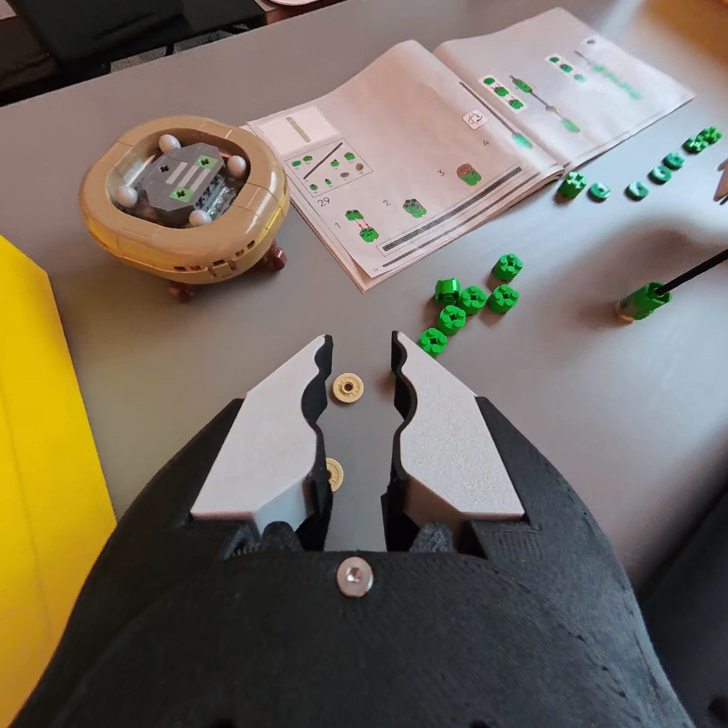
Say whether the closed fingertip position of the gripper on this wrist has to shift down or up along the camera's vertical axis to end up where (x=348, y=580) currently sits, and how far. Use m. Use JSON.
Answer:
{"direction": "down", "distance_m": 0.051}

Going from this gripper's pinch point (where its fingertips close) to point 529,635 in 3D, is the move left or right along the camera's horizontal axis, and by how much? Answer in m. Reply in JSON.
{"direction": "right", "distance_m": 0.024}

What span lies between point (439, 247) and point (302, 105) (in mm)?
175

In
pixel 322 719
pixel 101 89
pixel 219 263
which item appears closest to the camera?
pixel 322 719

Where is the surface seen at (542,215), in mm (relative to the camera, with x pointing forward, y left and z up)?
(233, -136, 114)

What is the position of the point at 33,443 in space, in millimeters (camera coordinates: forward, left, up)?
(120, 130, -31)

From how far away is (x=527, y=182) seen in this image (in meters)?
0.229

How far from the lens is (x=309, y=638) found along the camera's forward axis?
0.044 m

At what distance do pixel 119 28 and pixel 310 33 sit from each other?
16.4 cm

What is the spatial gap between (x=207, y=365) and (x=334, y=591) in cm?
16.0

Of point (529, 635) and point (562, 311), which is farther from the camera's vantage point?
point (562, 311)

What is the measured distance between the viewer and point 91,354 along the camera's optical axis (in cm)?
17.6

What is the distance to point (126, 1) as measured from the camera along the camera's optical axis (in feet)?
0.833

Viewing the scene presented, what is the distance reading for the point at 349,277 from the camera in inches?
8.06

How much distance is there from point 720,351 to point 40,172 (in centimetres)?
48.3

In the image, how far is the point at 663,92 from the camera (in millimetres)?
293

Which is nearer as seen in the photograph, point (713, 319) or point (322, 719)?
point (322, 719)

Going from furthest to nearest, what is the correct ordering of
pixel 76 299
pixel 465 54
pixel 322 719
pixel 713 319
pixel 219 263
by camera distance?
pixel 465 54 > pixel 713 319 > pixel 76 299 > pixel 219 263 > pixel 322 719

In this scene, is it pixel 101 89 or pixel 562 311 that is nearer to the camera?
pixel 562 311

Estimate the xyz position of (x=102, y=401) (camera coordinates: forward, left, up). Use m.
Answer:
(0.168, 0.144, -0.021)

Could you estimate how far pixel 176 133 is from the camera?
0.554 feet

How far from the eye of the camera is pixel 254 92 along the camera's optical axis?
0.259m

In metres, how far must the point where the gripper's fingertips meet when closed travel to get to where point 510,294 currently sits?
0.109

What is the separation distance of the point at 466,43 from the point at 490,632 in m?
0.435

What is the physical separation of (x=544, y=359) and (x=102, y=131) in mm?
362

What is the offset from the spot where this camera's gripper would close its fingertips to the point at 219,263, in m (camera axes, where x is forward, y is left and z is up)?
(-0.001, 0.071, 0.036)

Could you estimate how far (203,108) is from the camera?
249 mm
